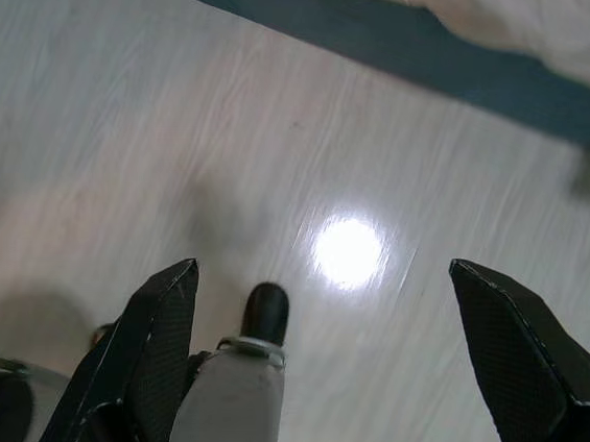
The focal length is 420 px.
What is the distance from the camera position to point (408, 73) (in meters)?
0.63

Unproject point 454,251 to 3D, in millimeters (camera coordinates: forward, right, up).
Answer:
(652, 245, -47)

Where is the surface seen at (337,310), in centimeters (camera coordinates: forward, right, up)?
(65.2, 6.6, -13.7)

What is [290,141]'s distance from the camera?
660 millimetres

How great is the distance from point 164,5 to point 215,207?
33.9 cm

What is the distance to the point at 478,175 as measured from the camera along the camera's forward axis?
0.65m

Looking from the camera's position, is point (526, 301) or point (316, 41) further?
point (316, 41)

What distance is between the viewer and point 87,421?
6.3 cm

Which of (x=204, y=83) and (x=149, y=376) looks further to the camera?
(x=204, y=83)

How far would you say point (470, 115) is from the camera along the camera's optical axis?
65.5 centimetres

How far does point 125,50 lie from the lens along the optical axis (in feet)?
2.22

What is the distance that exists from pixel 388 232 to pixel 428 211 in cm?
7.0

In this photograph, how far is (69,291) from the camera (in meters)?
0.66

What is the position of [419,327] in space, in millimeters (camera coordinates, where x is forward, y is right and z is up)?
(651, 190, -164)

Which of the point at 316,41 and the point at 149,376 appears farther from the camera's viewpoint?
the point at 316,41

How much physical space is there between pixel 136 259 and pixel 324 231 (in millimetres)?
296

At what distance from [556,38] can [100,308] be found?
2.244 feet

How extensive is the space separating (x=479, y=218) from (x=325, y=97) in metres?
0.30

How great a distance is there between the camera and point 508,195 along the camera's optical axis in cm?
65.3

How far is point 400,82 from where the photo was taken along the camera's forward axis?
65.5 centimetres

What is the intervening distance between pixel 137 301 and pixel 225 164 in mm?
591
